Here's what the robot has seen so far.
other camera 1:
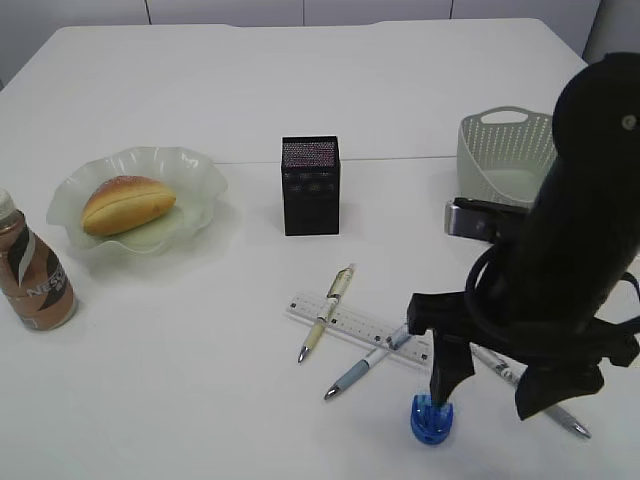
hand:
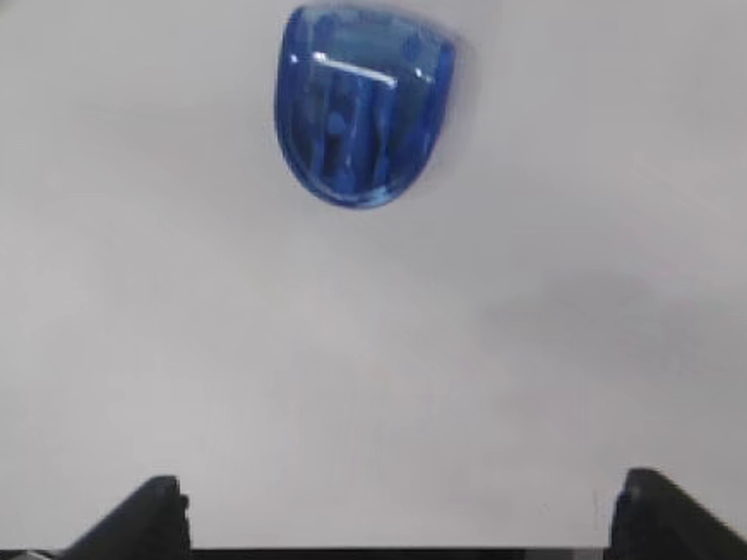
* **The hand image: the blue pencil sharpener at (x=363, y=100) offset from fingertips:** 0 cm to the left, 4 cm up, 8 cm forward
